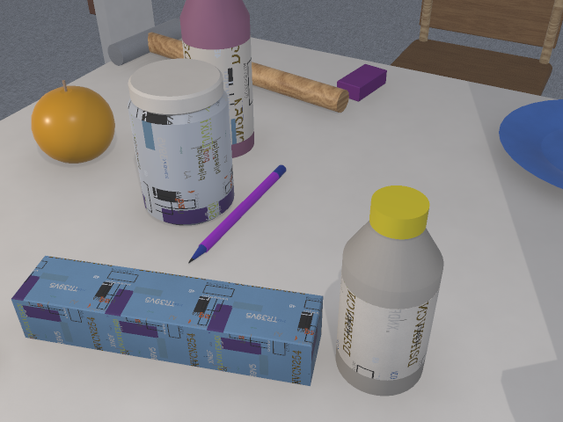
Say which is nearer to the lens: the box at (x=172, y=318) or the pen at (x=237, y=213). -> the box
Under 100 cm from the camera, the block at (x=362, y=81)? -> yes
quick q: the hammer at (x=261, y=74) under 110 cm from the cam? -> yes
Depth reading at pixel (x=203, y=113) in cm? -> 45.5 cm
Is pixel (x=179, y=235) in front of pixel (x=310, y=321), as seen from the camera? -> no
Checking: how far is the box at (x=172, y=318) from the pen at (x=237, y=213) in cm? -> 15.1 cm
